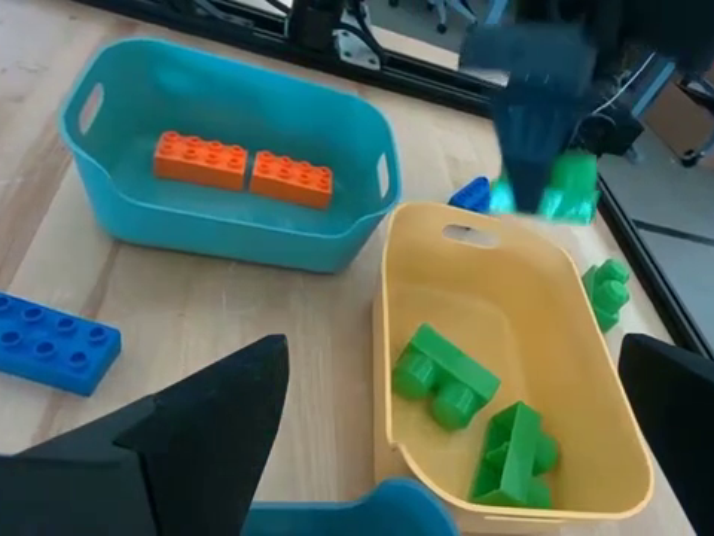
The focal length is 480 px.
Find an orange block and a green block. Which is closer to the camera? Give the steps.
Orange block: pixel (195, 161), depth ~ 34.9 cm
Green block: pixel (433, 371), depth ~ 30.1 cm
Compare the depths: 30.1 < 34.9
Answer: green block
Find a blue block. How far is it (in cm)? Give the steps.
Location: (17, 337)
Edges: (24, 377), (45, 307)
Span in pixels = sqrt((45 - 24)**2 + (377 - 307)**2) = 73 px
Real span ~ 3.5 cm
Distance from the camera = focal length * real span / span in pixels = 480 * 3.5 / 73 = 23.0 cm
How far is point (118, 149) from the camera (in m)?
0.339
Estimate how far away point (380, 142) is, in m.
0.376
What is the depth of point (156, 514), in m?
0.060
